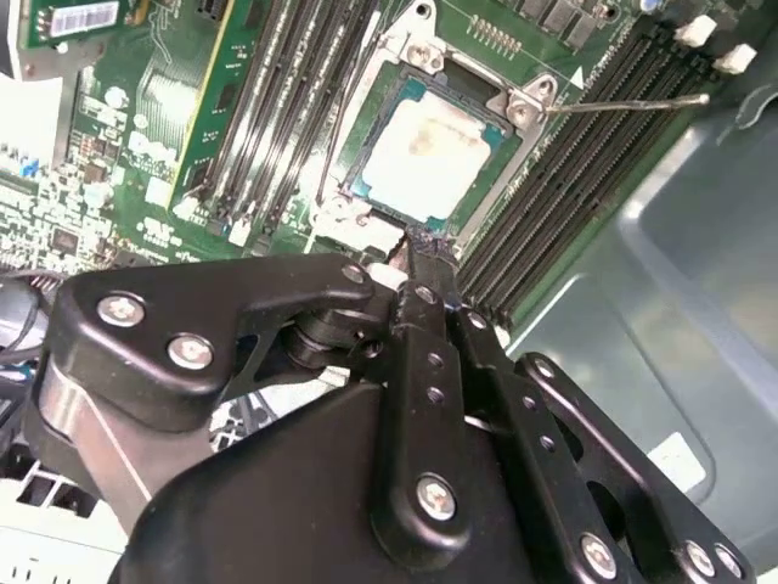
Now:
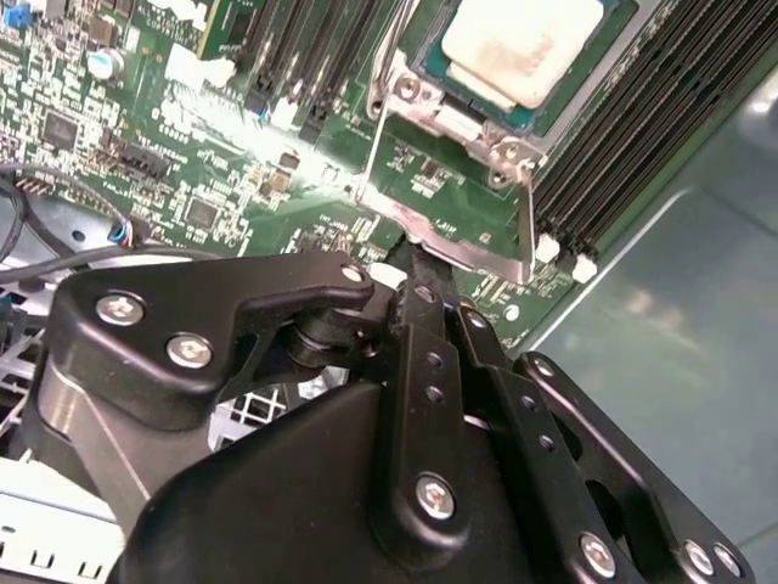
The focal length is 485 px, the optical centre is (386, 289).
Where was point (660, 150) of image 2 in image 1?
[556, 243]
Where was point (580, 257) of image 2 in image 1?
[496, 328]
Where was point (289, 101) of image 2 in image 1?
[244, 222]
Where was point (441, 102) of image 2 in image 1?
[368, 215]
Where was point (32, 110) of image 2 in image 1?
[42, 226]
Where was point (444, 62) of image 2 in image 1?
[366, 188]
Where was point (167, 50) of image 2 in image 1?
[146, 182]
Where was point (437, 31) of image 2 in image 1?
[359, 164]
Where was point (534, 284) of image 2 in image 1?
hidden
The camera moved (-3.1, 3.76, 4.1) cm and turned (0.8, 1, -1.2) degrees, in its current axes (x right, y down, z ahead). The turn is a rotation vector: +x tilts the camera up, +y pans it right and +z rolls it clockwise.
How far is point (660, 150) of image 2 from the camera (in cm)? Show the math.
Same point in image 1: (556, 243)
Lens distortion: small
Without the rotation = (556, 243) rotated by (-0.8, -1, 1.2) degrees = (547, 254)
Disparity in x = 547 - 660 = -113 px
Pixels from centre = 547 - 386 = 161 px
Depth = (focal length * move right - pixels from centre * move ahead) / disparity = (485 * (-3.1) - 161 * 4.1) / (-113) = (-1503.5 - 660.1) / (-113) = -2163.6 / (-113) = 19.1 cm
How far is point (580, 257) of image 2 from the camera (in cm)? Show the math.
Same point in image 1: (496, 328)
Lens distortion: small
Without the rotation = (496, 328) rotated by (-0.8, -1, 1.2) degrees = (486, 337)
Disparity in x = 486 - 580 = -94 px
Pixels from centre = 486 - 386 = 100 px
Depth = (focal length * move right - pixels from centre * move ahead) / disparity = (485 * (-3.1) - 100 * 4.1) / (-94) = (-1503.5 - 410) / (-94) = -1913.5 / (-94) = 20.4 cm
